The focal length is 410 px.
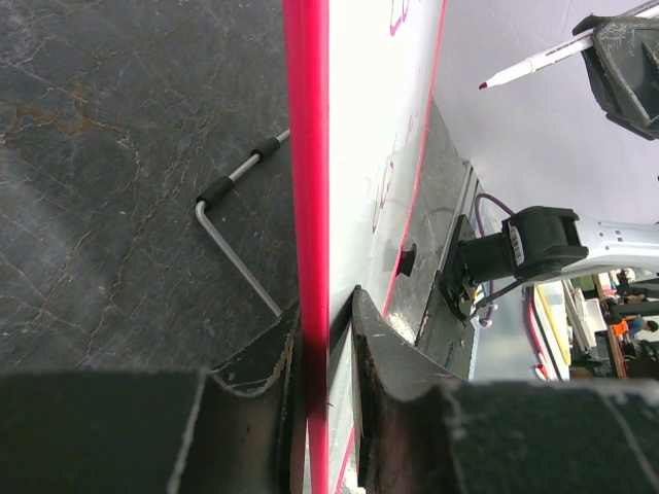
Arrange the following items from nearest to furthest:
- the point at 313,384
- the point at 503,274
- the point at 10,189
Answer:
the point at 313,384
the point at 10,189
the point at 503,274

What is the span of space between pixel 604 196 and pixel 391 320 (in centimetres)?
62.1

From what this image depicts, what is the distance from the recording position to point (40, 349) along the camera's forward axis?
154 mm

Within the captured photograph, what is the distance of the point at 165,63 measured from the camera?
0.241m

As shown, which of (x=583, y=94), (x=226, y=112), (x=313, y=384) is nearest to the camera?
(x=313, y=384)

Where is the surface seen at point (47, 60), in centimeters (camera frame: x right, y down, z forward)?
(-13.4, -8.7, 18.5)

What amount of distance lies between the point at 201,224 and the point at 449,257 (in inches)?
15.36

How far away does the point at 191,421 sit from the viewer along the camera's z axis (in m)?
0.031

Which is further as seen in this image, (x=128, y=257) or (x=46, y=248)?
(x=128, y=257)

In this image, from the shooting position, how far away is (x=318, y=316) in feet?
0.310

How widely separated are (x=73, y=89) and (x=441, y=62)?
0.656 m

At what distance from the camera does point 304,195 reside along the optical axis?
7.6cm

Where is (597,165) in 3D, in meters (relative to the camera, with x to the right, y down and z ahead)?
(0.479, -0.152, 0.732)

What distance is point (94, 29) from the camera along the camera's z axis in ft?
0.685

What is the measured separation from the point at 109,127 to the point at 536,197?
797 millimetres

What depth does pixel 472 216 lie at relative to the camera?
70.0cm

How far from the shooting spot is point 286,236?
0.953 ft

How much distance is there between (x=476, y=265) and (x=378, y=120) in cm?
45.8

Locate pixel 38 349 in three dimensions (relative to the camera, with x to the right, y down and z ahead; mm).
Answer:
(-114, 39, 154)

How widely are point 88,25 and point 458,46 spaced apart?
63.3cm

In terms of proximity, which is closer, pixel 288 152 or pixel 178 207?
pixel 178 207

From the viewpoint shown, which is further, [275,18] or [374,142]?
[275,18]

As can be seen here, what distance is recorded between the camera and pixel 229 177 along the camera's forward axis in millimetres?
255
